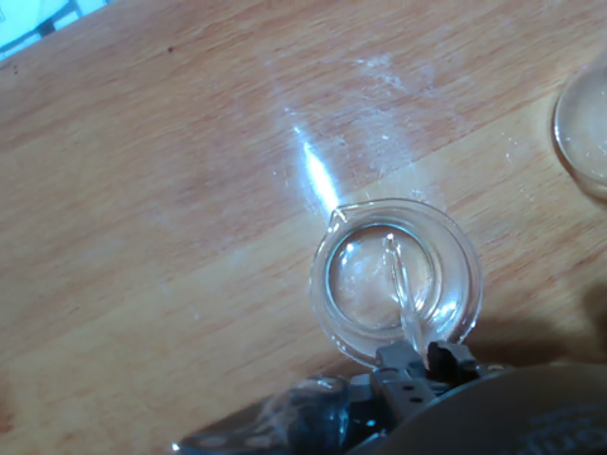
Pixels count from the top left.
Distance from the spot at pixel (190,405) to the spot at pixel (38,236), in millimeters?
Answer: 133 mm
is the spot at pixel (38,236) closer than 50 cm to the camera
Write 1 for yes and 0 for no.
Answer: 1
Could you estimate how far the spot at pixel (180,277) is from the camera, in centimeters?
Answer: 33.6 cm
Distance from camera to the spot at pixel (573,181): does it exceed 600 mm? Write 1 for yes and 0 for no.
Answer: 0
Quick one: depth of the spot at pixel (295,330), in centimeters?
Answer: 32.9 cm
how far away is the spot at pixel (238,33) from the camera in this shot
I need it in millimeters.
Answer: 338 mm
